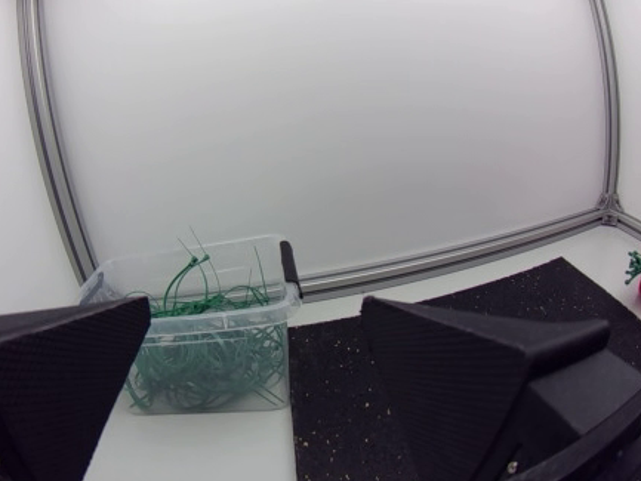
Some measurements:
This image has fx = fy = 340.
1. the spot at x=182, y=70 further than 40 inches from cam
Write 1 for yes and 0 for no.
0
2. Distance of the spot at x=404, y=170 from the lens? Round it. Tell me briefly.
Depth: 24 inches.
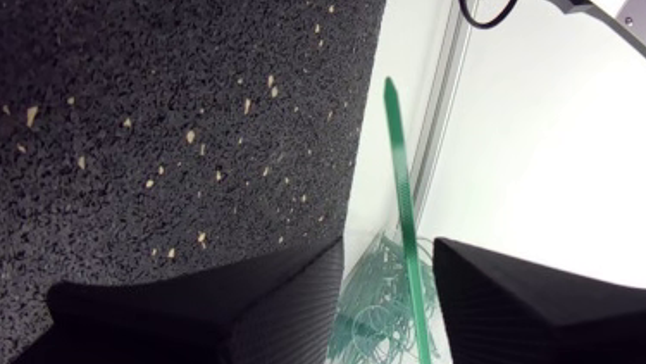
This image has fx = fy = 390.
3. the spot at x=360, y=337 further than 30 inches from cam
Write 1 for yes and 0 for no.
0
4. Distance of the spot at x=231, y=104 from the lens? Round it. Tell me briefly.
Depth: 7 inches.
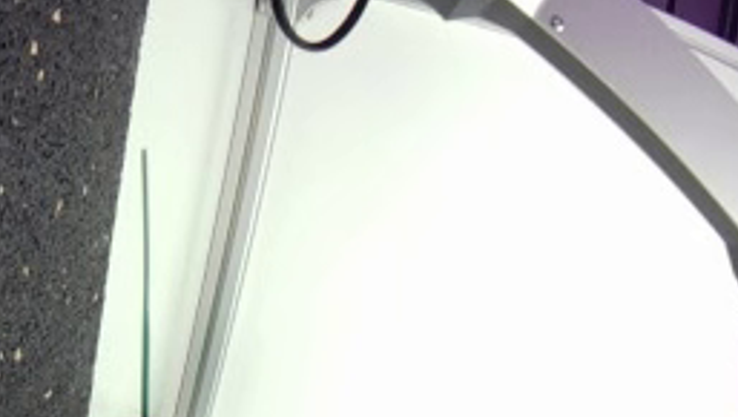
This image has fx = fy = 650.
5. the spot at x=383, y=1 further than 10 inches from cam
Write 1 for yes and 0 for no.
1
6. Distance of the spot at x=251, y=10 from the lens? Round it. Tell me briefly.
Depth: 24 inches.
